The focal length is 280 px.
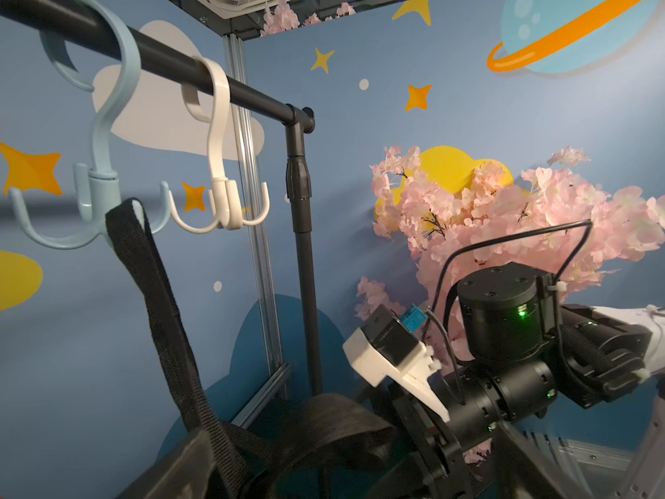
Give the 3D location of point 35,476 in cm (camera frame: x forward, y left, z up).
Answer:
(37.1, 39.1, -27.9)

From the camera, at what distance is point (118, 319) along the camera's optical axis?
18.65 inches

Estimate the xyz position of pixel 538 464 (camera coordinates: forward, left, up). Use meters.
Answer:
(0.064, -0.053, -0.051)

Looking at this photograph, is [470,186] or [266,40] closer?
[470,186]

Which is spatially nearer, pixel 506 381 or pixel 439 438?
pixel 439 438

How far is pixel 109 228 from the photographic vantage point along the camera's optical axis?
177mm

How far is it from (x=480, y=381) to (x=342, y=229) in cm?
54.4

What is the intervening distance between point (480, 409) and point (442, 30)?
0.660 metres

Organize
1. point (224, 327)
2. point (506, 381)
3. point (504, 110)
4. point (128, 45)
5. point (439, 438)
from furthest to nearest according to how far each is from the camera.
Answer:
point (224, 327) → point (504, 110) → point (506, 381) → point (439, 438) → point (128, 45)

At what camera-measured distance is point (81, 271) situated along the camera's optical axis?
431 millimetres

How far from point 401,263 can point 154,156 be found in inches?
21.82

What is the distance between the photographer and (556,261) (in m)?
0.319

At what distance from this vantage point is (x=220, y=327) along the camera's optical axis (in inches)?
26.83

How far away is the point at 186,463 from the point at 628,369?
1.010 feet

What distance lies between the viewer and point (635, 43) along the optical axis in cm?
48.4

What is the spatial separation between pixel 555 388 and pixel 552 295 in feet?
0.239

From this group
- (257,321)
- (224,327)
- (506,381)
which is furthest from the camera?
(257,321)

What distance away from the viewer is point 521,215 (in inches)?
13.68

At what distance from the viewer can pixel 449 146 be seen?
0.614 meters

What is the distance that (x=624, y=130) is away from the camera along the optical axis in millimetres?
505

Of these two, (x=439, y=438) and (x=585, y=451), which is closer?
(x=439, y=438)

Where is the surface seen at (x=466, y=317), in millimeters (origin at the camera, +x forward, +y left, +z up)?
(239, -120, -57)

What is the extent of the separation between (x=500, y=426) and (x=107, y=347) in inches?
22.14
